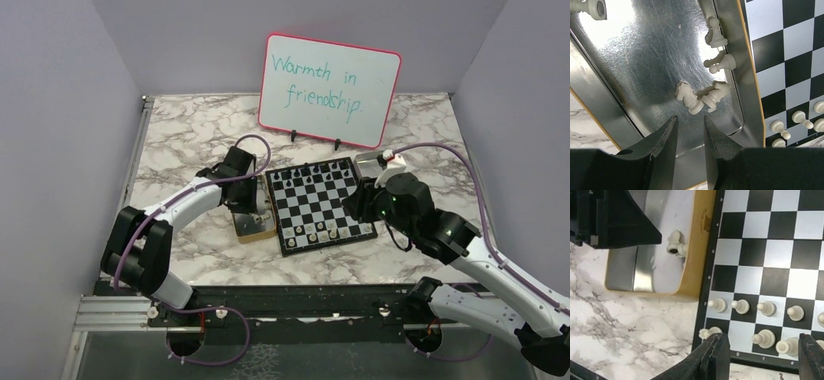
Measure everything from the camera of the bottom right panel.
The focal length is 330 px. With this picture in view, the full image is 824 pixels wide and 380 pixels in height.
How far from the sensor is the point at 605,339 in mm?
496

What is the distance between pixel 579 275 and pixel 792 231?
339 millimetres

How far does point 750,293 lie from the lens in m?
0.367

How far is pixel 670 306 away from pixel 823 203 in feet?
0.752

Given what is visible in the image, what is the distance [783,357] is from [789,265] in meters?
0.098

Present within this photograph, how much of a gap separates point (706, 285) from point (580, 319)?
225 mm

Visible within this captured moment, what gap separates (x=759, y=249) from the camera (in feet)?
1.214

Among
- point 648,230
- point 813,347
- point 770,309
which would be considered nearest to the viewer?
point 813,347

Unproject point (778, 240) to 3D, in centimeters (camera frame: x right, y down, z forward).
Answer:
(8.9, -5.0, 35.9)

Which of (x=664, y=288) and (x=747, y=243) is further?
(x=664, y=288)

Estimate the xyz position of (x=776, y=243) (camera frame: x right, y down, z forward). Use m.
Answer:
(0.087, -0.046, 0.360)

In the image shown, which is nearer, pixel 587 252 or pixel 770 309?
pixel 770 309

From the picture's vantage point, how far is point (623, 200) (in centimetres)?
36.0

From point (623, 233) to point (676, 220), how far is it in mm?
103

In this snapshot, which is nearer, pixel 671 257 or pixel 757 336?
pixel 757 336

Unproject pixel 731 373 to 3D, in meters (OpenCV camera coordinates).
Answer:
(0.040, 0.102, 0.381)

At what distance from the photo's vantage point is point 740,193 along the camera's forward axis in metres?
0.397

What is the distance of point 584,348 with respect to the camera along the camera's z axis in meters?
0.517

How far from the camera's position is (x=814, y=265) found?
33.1cm

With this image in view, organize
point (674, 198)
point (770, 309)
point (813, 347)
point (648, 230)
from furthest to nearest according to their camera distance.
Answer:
point (674, 198), point (648, 230), point (770, 309), point (813, 347)

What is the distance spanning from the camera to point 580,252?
55.7 centimetres

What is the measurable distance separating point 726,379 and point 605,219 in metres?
0.250

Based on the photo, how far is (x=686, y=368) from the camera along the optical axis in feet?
0.337
